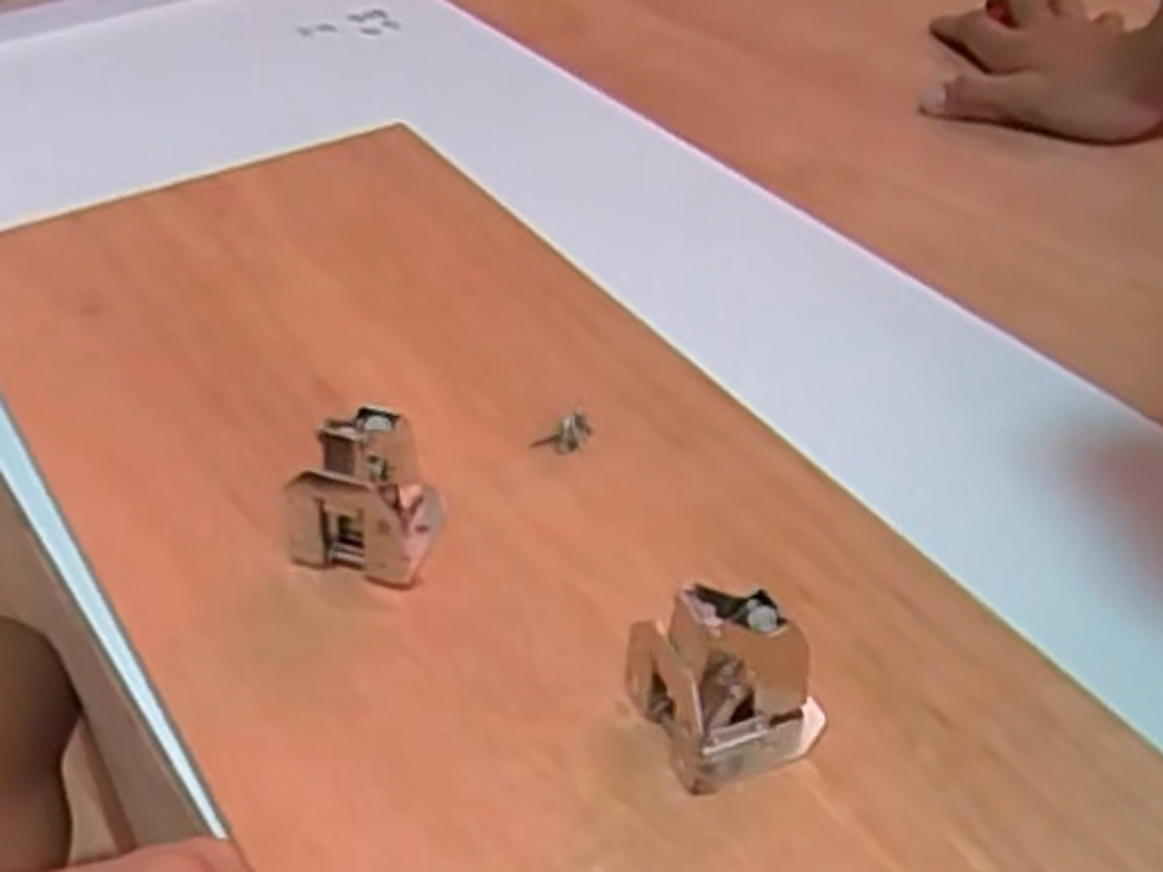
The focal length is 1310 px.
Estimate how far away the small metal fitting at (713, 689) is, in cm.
37.5
